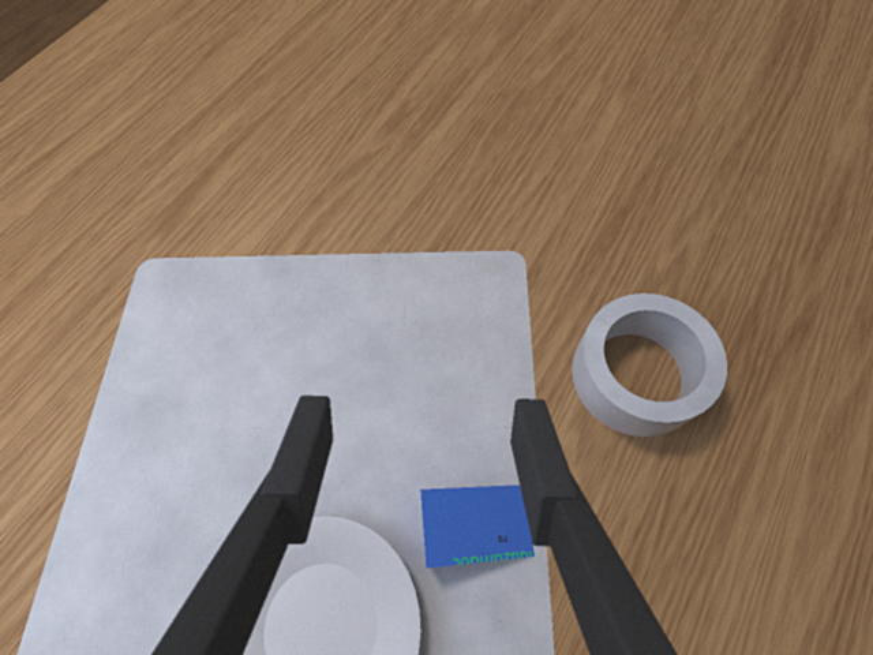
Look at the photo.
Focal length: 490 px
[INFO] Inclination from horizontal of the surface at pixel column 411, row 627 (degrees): 22
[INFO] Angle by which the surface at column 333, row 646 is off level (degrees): 0
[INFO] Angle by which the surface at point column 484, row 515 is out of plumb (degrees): 66
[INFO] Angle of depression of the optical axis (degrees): 65
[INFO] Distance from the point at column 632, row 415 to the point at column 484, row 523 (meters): 0.13
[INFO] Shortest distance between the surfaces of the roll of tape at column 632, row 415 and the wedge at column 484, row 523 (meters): 0.08
